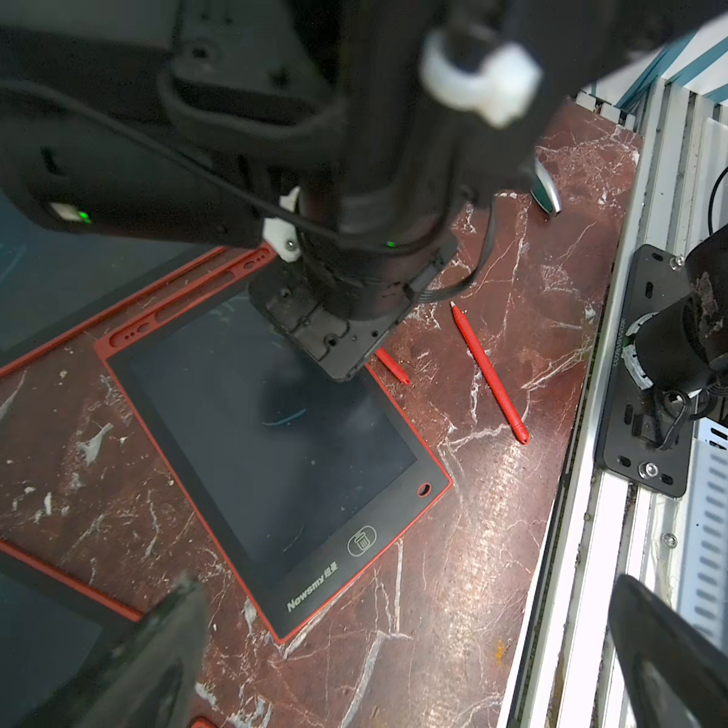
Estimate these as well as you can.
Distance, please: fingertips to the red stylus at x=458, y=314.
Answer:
Approximately 25.3 centimeters
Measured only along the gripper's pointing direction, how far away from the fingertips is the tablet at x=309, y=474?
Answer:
Approximately 15.3 centimeters
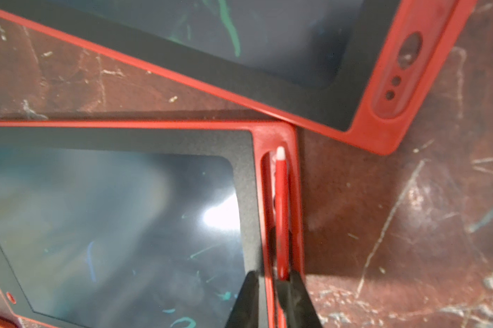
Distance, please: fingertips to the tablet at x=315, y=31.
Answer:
Approximately 8.7 centimeters
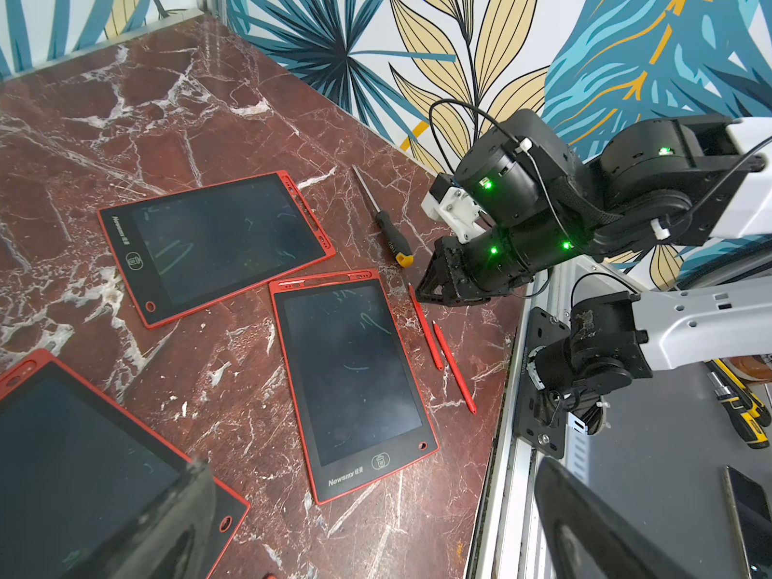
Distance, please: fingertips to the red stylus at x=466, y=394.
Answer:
Approximately 34.1 centimeters
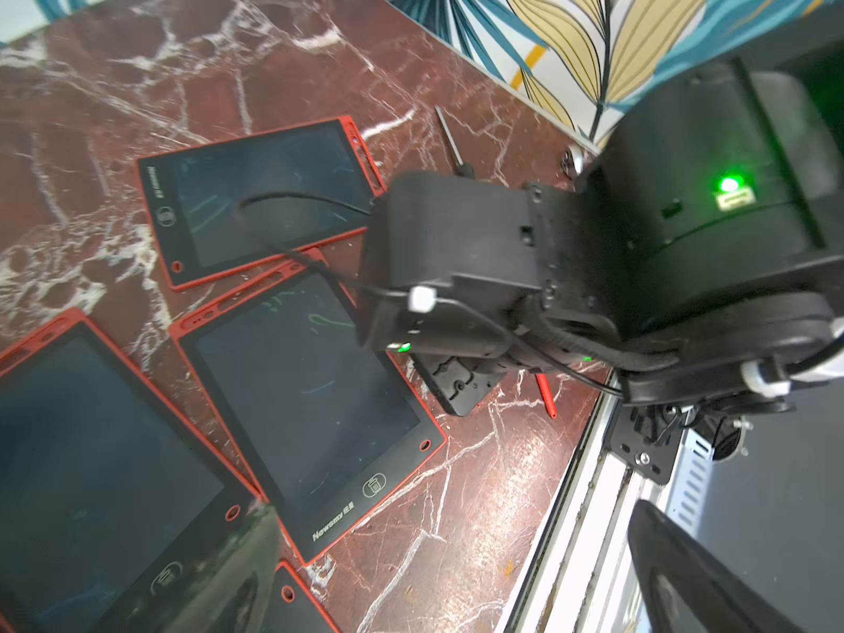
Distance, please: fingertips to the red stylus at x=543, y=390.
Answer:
Approximately 28.5 centimeters
